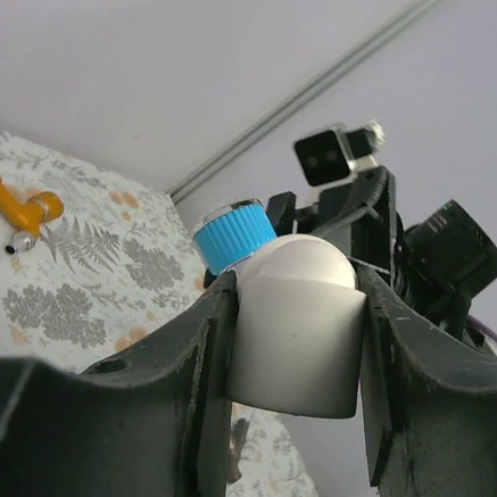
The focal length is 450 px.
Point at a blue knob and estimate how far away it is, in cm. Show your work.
Location: (235, 230)
Opposite edges: (200, 252), (266, 214)
Size in the image = √((266 − 200)² + (252 − 214)²) = 76 px
Actual size ≈ 3.7 cm
Distance from the camera = focal length × actual size / size in the image = 450 × 3.7 / 76 = 21.9 cm
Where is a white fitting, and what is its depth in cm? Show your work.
Location: (298, 337)
Opposite edges: (289, 413), (309, 235)
Size in the image = √((309 − 289)² + (413 − 235)²) = 179 px
Actual size ≈ 5.0 cm
Distance from the camera = focal length × actual size / size in the image = 450 × 5.0 / 179 = 12.6 cm
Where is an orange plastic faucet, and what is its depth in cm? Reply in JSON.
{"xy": [43, 207], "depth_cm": 56.1}
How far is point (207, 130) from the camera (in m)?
0.894
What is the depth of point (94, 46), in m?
0.608
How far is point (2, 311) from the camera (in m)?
0.459
